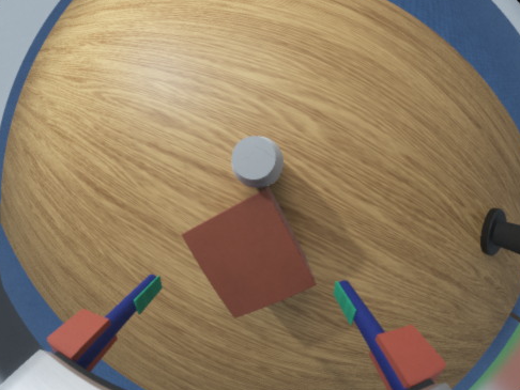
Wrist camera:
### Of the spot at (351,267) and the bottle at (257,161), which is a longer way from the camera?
spot at (351,267)

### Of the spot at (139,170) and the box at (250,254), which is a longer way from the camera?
spot at (139,170)

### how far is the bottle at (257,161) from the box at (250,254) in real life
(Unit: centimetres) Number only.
7.1

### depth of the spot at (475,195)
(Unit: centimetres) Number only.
20.1

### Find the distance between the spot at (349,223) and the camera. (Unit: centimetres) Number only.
22.3

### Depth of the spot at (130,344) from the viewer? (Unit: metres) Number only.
0.266

